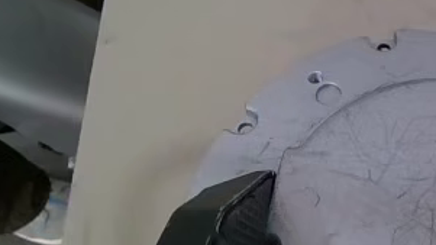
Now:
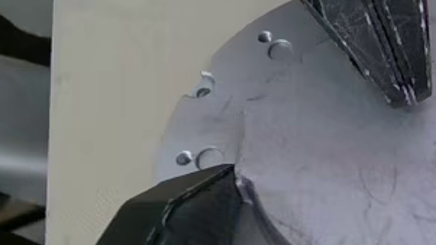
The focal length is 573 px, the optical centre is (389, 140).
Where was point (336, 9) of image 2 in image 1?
moved
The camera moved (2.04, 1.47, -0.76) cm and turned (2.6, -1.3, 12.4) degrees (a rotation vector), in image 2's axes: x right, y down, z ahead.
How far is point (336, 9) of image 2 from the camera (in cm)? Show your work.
In image 1: it moved, so can't triangulate
Depth by eye ≈ 10.0 cm
